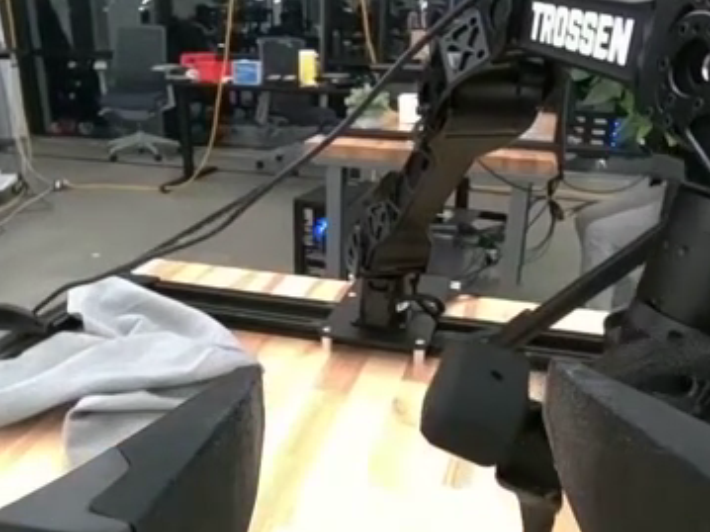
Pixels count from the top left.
Would you say the surface at column 52, row 438 lies more than 10 inches from where the camera is?
a: No b: Yes
Answer:
b
Given 70 inches, is the surface at column 311, row 289 nearer the camera than that?
a: No b: Yes
Answer:
b
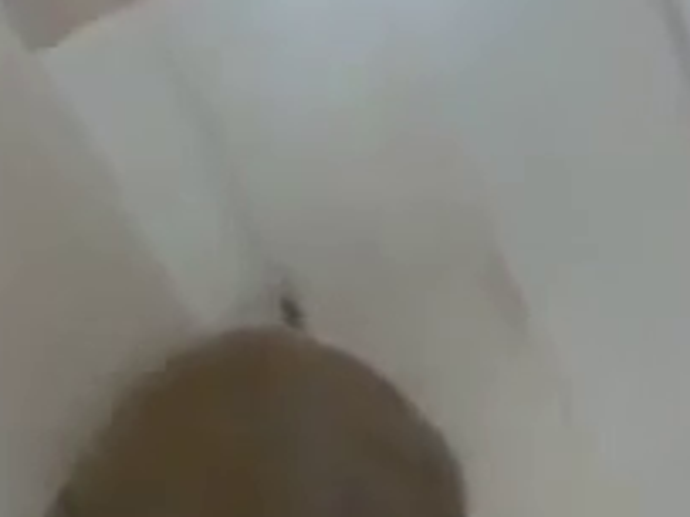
Would you say the surface at column 268, row 160 lies more than 9 inches from where the camera is?
a: No b: Yes
Answer:
a
Given 8 inches, is the surface at column 191, row 461 nearer the camera than that?
a: No b: Yes
Answer:
b
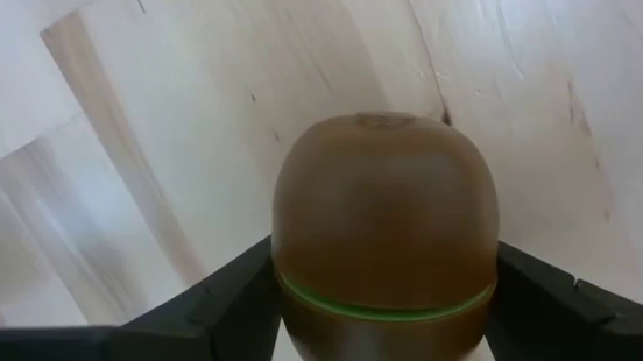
Would you say the surface at column 263, row 200 lies more than 2 inches from where the camera is?
a: Yes b: No
Answer:
a
Given 9 inches, is the surface at column 298, row 78 nearer the camera than that?
a: No b: Yes
Answer:
b
